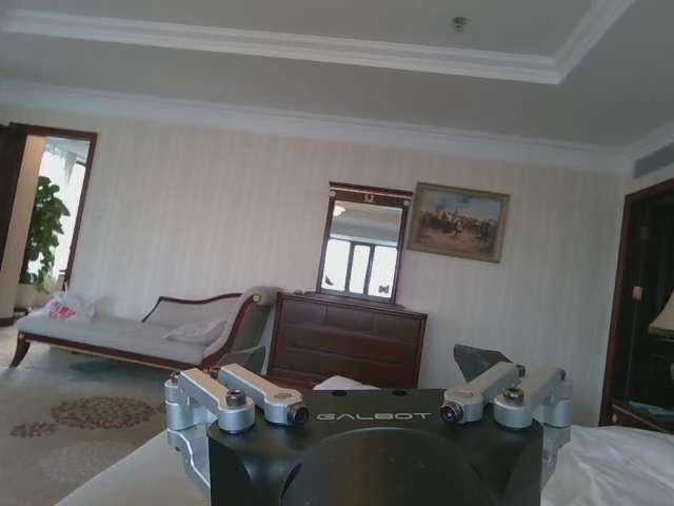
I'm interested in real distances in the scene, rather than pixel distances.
Prompt: dist pixel (19,288) to pixel (475,251)? Reply in plain English.
Response: About 4.62 m, straight-line.

Prompt: Distance of pixel (475,251) from the lens? Reply in plain English.
Response: Estimated at 3.58 m.

Prompt: i need the depth for pixel (226,37)
Reply in plain English.
Response: That's 2.78 m.

Prompt: What's the camera depth reading for pixel (500,79)? Reply in plain English.
Response: Close to 2.72 m.

Prompt: Would you say pixel (64,240) or pixel (78,245) is farther from the camera? Reply in plain English.
Response: Pixel (64,240) is more distant.

Prompt: Does pixel (19,288) lie beyond 2 m of the camera?
Response: Yes.

